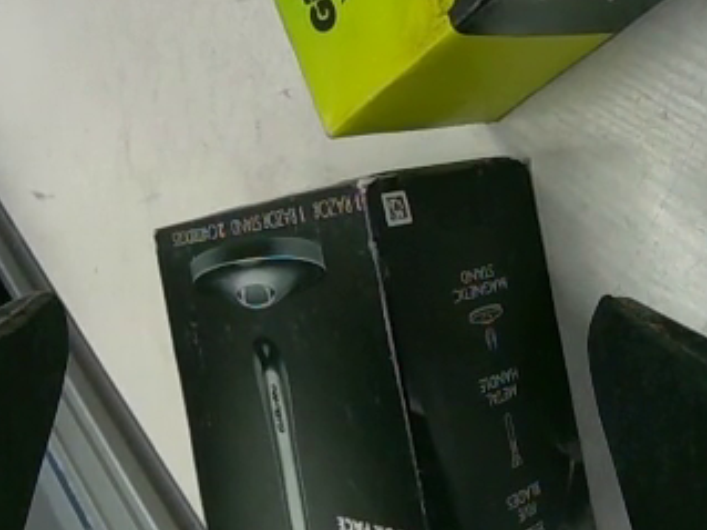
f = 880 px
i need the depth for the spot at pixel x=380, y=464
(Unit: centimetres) about 19.3cm
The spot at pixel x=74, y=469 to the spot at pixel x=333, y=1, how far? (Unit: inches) about 14.1in
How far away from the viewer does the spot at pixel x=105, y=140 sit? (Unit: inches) about 15.3in
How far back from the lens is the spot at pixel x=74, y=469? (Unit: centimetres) about 46.7cm
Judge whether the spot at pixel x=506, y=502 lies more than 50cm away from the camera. no
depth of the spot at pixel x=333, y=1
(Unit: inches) about 7.1in
